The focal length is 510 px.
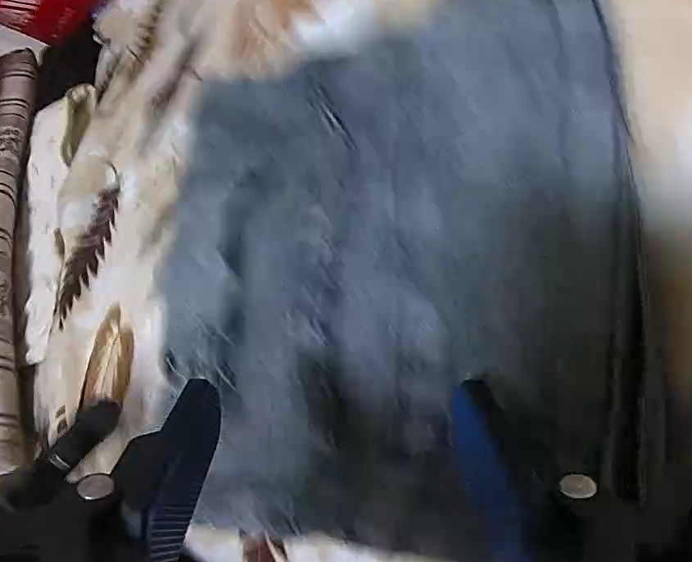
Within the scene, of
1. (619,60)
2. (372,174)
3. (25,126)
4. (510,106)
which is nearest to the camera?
(619,60)

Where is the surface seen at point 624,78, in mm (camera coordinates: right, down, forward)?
(85, -60, 126)

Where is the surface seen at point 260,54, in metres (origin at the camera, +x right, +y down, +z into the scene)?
(-0.061, -0.161, 0.330)

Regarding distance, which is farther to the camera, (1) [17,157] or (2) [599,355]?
(1) [17,157]

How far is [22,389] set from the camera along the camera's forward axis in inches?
22.81

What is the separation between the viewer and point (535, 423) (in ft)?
0.415

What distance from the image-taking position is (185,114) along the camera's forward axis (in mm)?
400

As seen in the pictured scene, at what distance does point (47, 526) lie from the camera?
0.065 metres

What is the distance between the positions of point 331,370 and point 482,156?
0.299 ft

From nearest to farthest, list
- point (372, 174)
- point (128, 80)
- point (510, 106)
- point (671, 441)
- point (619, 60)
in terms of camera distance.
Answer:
point (671, 441), point (619, 60), point (510, 106), point (372, 174), point (128, 80)

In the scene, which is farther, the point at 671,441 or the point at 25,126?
the point at 25,126

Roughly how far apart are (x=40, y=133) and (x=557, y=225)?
812mm

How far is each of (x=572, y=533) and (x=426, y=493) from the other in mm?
84

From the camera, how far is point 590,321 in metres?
0.123

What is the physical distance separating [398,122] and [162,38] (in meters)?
0.512

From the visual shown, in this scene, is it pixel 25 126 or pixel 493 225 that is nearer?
pixel 493 225

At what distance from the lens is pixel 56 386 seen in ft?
1.613

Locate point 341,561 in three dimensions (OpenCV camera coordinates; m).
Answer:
(-0.001, 0.112, 0.179)

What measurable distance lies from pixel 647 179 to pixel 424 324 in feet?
0.271

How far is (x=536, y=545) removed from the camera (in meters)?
0.067

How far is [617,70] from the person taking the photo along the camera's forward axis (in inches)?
5.01

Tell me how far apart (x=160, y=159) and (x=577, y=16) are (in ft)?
1.206

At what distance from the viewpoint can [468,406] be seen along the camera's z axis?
4.08 inches
